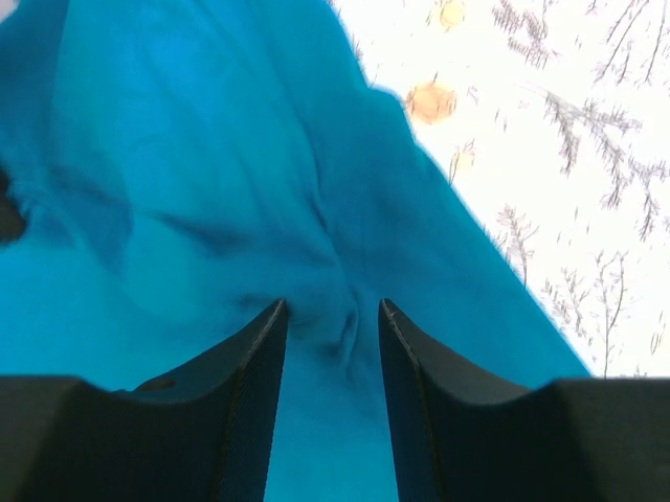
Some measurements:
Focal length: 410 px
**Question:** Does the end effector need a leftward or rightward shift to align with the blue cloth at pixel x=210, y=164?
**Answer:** Left.

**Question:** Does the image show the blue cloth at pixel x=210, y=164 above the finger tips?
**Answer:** Yes.

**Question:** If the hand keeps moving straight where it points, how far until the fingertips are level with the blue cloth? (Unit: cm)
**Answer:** 7.0 centimetres.

